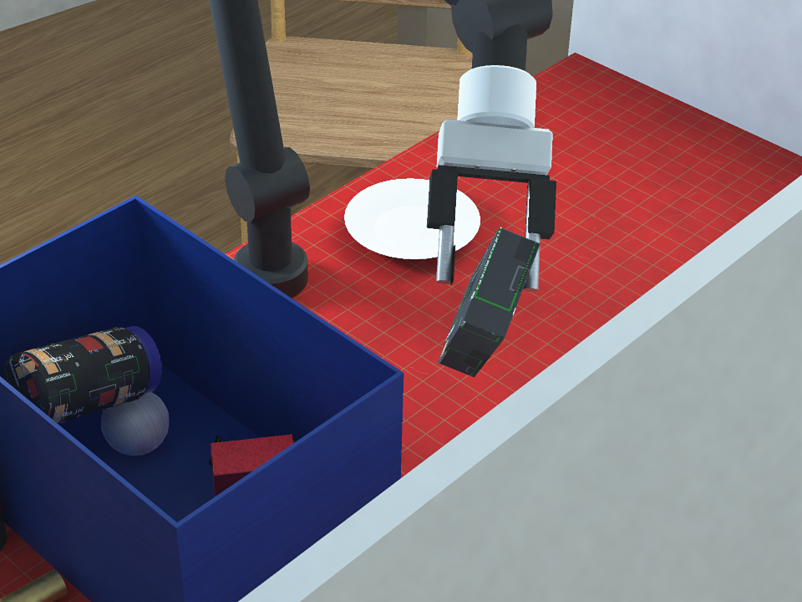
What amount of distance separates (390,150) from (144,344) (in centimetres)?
134.0

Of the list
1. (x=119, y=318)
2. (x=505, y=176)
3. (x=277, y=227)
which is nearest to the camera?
(x=505, y=176)

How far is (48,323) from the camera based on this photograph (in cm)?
152.4

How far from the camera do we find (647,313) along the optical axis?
2.769 ft

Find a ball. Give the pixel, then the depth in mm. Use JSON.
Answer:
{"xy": [136, 425], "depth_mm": 1508}

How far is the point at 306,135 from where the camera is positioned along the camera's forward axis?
2799mm

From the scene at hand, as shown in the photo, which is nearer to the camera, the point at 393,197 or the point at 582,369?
the point at 582,369

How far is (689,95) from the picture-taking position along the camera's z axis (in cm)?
210.1

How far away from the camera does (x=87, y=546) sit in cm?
134.9

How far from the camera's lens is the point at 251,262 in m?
1.749

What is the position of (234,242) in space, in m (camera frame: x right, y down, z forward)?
(-0.366, -0.129, 3.301)

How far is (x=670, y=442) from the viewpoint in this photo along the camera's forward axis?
94.0 centimetres

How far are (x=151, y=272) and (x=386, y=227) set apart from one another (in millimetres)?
379

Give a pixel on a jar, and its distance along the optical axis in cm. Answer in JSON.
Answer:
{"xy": [87, 372], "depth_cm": 143.1}

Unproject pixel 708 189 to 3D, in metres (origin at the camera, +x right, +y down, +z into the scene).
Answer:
(0.400, -0.145, 1.950)

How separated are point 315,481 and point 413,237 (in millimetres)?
594

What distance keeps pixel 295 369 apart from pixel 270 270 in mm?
303

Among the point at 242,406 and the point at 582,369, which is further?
the point at 242,406

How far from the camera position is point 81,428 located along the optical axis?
62.28 inches
